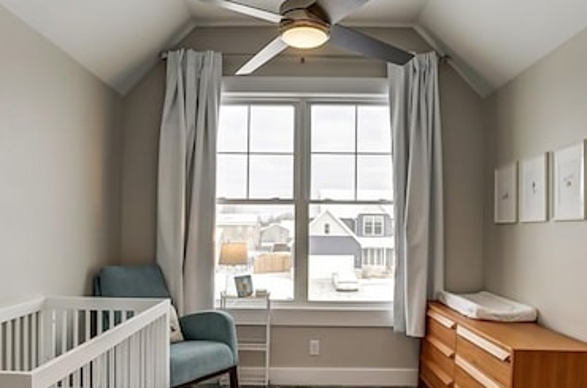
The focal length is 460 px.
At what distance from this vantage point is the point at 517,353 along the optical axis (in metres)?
2.06

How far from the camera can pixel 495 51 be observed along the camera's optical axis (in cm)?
311

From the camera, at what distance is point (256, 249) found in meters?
3.70

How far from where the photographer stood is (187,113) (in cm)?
355

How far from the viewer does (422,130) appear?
3.47 m

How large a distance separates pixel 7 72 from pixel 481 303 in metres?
3.01

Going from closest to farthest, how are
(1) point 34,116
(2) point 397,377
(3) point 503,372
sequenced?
(3) point 503,372 → (1) point 34,116 → (2) point 397,377

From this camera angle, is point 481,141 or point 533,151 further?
point 481,141

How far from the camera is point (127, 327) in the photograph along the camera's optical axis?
1.95m

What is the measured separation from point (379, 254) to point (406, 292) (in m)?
0.40

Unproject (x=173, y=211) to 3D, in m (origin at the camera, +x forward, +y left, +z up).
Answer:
(3.47, 0.89, -0.14)

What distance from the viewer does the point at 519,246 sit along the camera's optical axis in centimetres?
298

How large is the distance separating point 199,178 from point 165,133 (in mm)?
420

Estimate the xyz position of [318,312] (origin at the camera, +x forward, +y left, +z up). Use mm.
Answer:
(3529, -193, -930)

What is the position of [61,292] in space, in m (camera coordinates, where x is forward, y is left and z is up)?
(2.79, 1.40, -0.60)

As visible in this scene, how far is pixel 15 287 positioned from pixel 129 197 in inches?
54.6

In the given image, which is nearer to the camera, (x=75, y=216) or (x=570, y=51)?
(x=570, y=51)

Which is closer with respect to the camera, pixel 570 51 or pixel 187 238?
pixel 570 51

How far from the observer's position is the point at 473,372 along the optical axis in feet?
8.15

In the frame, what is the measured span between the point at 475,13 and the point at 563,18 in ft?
2.13

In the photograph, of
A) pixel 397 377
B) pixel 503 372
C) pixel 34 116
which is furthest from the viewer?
pixel 397 377

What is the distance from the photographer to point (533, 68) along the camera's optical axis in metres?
2.90

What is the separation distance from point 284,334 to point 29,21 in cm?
258
